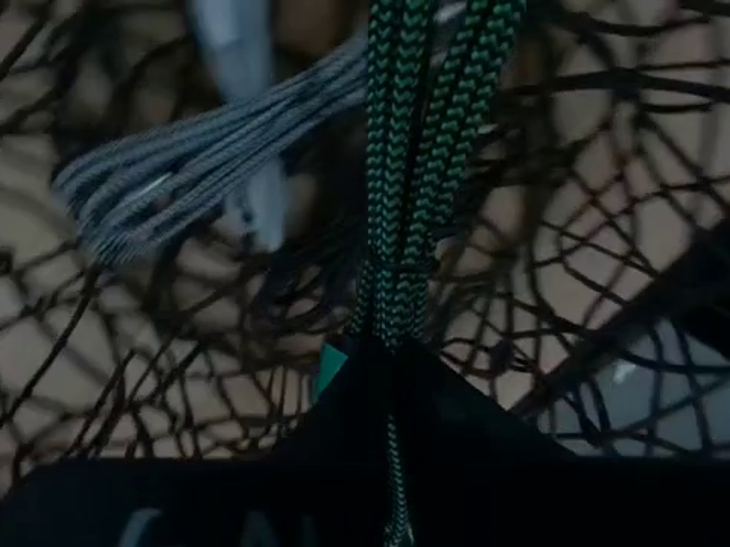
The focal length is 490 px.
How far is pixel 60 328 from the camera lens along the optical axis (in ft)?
0.745

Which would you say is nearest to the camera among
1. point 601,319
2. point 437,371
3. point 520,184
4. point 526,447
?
point 526,447

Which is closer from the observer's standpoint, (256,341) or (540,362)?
(256,341)

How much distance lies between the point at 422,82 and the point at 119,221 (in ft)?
0.384

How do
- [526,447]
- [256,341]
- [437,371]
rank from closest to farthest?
[526,447] → [437,371] → [256,341]

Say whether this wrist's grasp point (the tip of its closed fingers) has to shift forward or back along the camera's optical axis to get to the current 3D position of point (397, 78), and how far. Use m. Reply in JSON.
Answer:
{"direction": "back", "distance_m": 0.018}

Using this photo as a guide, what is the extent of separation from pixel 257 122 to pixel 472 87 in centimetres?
9.3

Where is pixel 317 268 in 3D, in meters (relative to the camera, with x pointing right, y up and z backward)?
(-0.022, 0.002, -0.229)

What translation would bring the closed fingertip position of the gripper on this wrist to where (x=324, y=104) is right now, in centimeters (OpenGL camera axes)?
(-2.0, 7.8, -5.8)

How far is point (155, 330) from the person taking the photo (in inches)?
9.18

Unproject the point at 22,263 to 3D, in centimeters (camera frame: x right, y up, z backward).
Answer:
(-15.1, 0.4, -21.0)

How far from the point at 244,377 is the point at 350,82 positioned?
0.158 metres

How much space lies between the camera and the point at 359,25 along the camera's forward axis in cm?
18.3

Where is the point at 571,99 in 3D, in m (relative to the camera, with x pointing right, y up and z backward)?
(0.085, 0.072, -0.207)

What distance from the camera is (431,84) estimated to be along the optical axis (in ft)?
0.303

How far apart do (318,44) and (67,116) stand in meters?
0.100

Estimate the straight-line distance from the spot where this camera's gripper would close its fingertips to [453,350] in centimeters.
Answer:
15.7

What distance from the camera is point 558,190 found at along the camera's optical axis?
0.226 meters

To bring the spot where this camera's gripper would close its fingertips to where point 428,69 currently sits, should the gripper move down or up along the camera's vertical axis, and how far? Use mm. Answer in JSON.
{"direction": "up", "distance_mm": 58}

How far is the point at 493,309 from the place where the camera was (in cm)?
25.1

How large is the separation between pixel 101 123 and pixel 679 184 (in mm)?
253

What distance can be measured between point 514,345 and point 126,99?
216 millimetres

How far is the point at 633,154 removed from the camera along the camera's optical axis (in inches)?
8.77

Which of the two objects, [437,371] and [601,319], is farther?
[601,319]

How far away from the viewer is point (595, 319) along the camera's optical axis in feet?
0.870

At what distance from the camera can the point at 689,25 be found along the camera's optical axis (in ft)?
0.653
